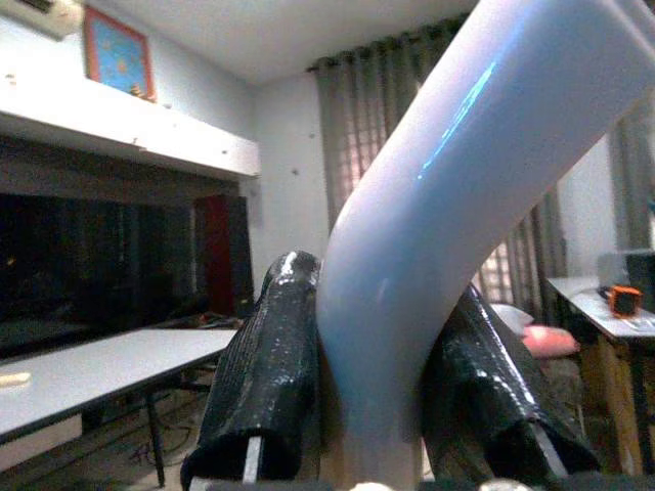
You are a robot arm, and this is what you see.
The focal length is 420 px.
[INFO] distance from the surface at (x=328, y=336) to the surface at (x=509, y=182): 36 millimetres
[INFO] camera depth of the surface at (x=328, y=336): 67 millimetres
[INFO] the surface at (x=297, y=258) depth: 83 millimetres
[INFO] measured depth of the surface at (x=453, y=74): 61 millimetres
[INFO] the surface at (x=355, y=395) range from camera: 66 millimetres
